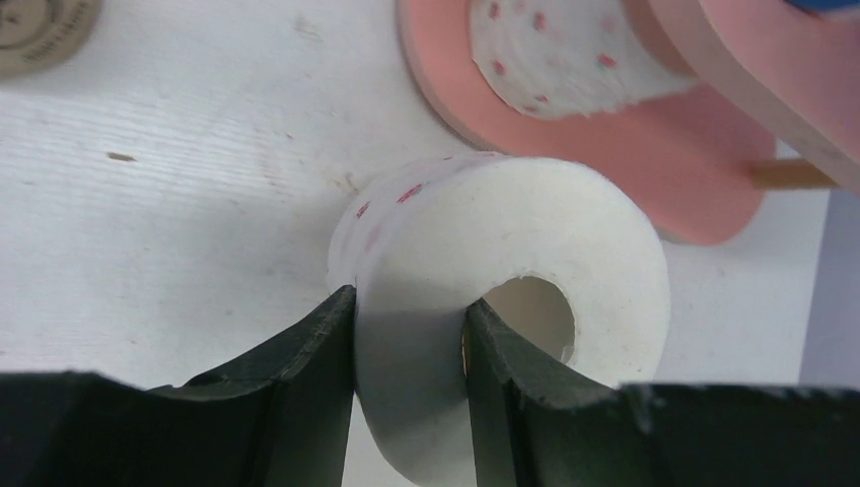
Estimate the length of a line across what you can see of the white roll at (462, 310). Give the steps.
Real size ≈ 9.5 cm
Endpoints: (356, 375), (635, 205)
Size in the image = sqrt((635 - 356)^2 + (375 - 205)^2) = 327 px
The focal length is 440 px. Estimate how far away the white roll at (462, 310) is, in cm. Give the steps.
Distance = focal length * real size / size in the image = 440 * 9.5 / 327 = 12.8 cm
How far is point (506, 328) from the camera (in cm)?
10.6
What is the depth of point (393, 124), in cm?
29.6
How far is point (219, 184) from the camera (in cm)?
25.8
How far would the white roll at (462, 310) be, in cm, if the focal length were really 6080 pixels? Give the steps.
Distance = focal length * real size / size in the image = 6080 * 9.5 / 327 = 176.6 cm
